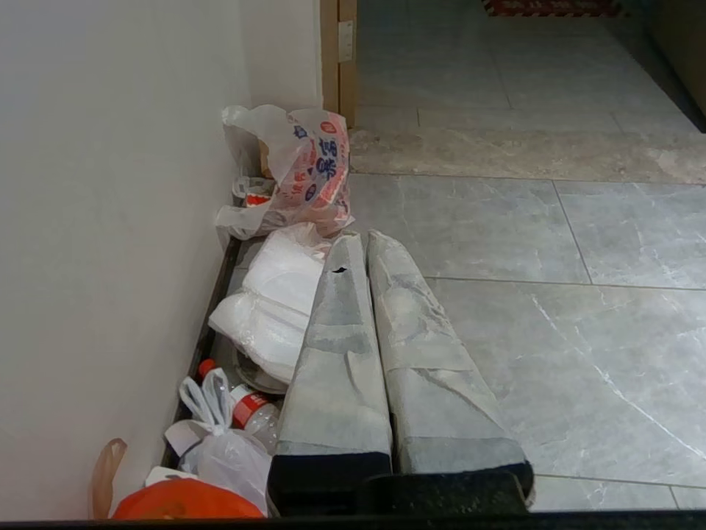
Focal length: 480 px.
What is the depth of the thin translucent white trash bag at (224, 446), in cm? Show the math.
Physical size ≈ 10.8 cm
Edges: (181, 470), (248, 434)
Size in pixels = √((248 − 181)² + (470 − 434)²) = 76 px
Distance = focal length × physical size / size in pixels = 480 × 10.8 / 76 = 68.2 cm
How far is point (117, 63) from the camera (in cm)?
54.9
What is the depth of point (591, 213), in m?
1.144
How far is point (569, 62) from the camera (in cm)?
171.3
